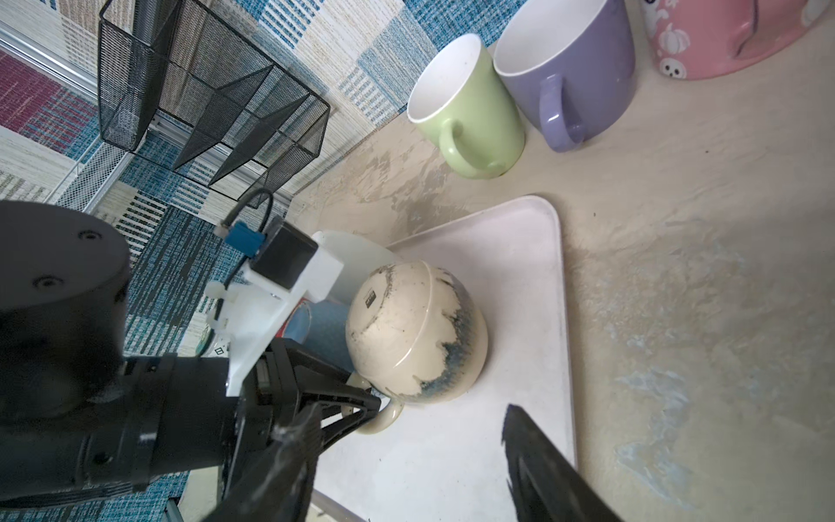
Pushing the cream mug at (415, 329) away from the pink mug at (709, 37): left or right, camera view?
Left
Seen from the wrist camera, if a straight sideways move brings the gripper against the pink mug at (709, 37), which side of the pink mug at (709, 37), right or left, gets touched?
Left
